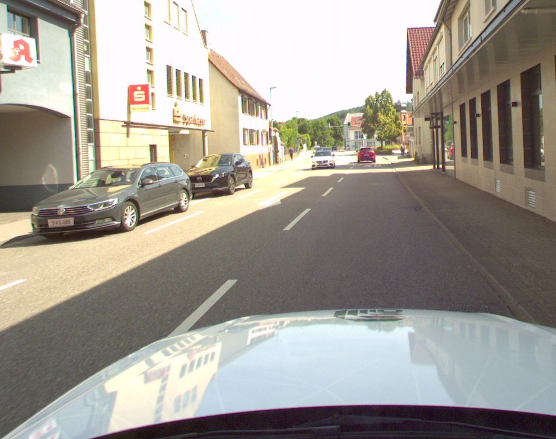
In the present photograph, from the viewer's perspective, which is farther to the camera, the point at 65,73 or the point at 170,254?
the point at 65,73

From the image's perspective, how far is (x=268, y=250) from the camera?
6.76m

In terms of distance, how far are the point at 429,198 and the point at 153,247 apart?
286 inches

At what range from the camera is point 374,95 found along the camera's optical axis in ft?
230

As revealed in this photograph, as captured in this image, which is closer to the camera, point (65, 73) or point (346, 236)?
point (346, 236)

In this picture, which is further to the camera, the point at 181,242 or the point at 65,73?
the point at 65,73

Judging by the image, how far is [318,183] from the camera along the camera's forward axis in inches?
759

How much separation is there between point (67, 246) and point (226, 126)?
26.2m

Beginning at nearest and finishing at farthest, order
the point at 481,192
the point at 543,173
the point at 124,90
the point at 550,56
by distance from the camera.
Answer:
the point at 550,56
the point at 543,173
the point at 481,192
the point at 124,90

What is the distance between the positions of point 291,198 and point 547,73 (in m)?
8.65

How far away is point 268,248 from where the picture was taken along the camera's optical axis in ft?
22.4

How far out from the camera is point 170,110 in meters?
21.5

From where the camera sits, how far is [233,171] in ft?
57.2

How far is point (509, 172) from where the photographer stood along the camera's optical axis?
358 inches

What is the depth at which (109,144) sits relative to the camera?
1682cm

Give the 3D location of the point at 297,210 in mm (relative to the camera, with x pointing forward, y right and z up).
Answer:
(10943, 565, 242)

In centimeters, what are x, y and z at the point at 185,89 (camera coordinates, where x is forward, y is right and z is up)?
(2324, -482, 692)

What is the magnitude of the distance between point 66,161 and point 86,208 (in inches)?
264

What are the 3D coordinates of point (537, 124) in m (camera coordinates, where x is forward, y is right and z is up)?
(7.40, 5.13, 1.79)

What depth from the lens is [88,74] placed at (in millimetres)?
15955

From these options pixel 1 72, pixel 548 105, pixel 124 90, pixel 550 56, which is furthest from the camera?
pixel 124 90

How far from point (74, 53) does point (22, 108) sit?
233 centimetres

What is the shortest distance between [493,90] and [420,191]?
13.7ft
